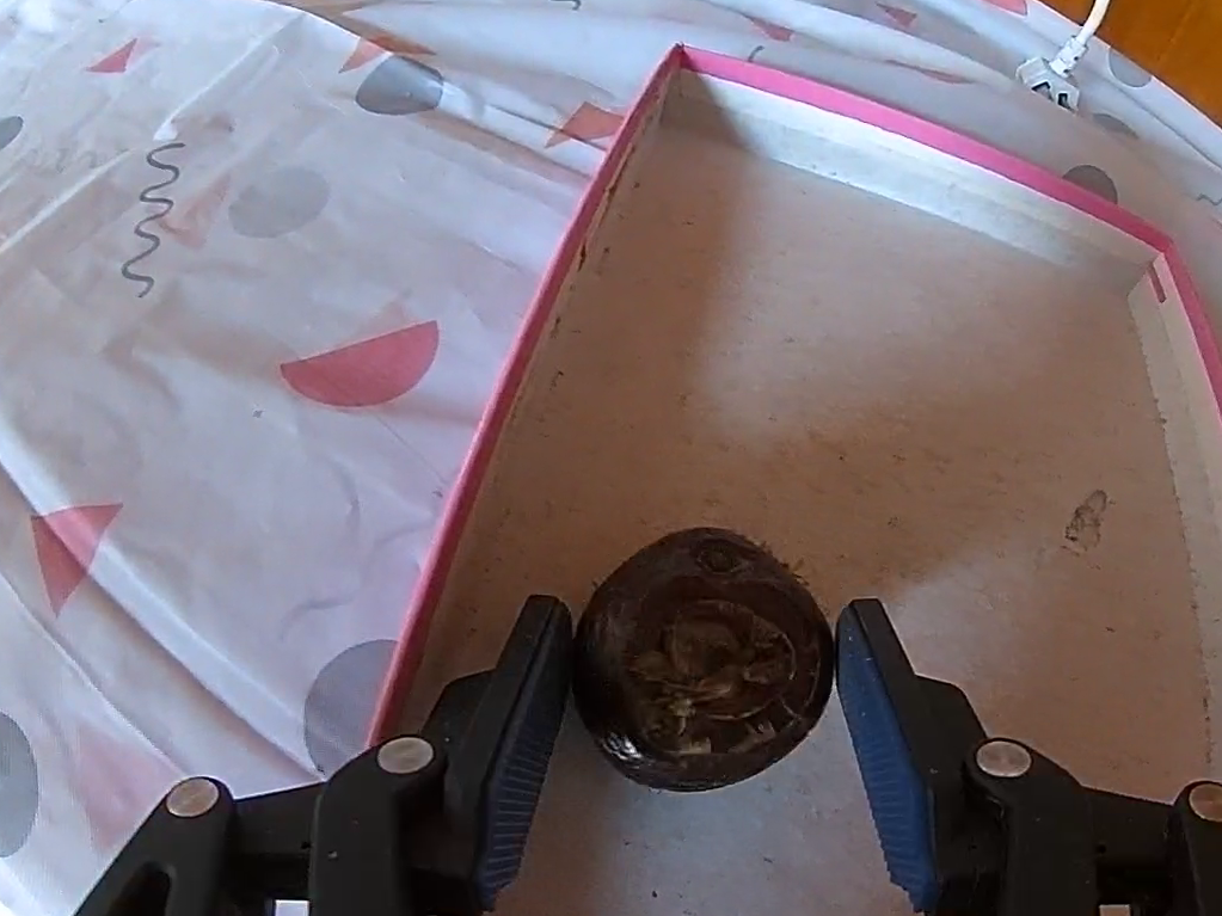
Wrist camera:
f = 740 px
(1) The pink-edged white tray at pixel (822, 326) doesn't move, so does the dark round fruit at pixel (702, 649) have to travel farther from the camera or closer to the camera to get to it?
a: farther
b: closer
Solution: a: farther
(2) Is the gripper opening of 24 mm wide enough to fit around the dark round fruit at pixel (702, 649)?
a: No
b: Yes
Solution: a: No
(3) Where is the pink-edged white tray at pixel (822, 326) vertically in the frame compared to the dark round fruit at pixel (702, 649), up or down?
a: up
b: down
Solution: a: up
(4) State which way the pink-edged white tray at pixel (822, 326) must move sideways for it to be horizontally centred in the photo.
a: right
b: left
Solution: b: left
